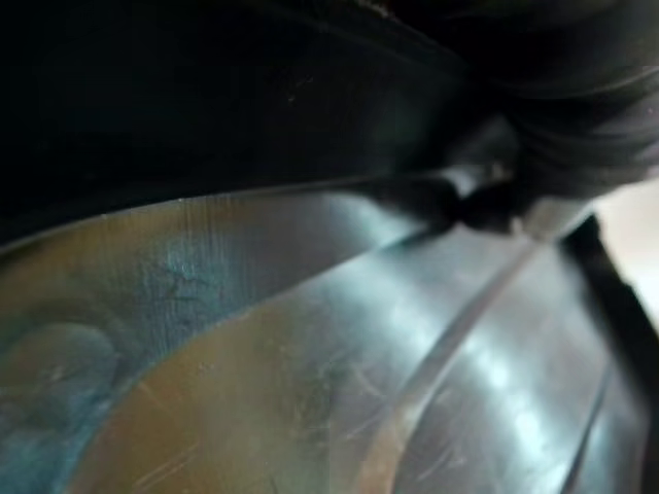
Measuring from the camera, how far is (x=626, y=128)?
60mm

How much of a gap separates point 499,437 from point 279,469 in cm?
7.5

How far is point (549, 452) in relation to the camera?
0.364 ft

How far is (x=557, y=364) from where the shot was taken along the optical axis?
13.3cm

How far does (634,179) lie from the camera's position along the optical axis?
0.07 meters

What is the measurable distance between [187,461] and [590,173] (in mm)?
108

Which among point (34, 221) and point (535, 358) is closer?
point (34, 221)

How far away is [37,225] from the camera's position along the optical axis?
0.06 m

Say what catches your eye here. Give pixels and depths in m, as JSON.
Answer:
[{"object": "housing", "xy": [309, 391], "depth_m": 0.082}]

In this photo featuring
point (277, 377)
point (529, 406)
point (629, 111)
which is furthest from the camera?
point (529, 406)

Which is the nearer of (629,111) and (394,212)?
(629,111)

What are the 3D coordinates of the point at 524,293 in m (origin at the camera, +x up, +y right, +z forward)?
(-0.017, 0.081, 0.136)

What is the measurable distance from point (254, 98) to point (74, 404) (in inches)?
2.77

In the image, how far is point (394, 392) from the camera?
9.1cm

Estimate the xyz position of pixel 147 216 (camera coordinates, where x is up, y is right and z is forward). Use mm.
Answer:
(9, -43, 70)

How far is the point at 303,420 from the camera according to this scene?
0.08 meters

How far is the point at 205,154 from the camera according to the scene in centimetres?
6.7
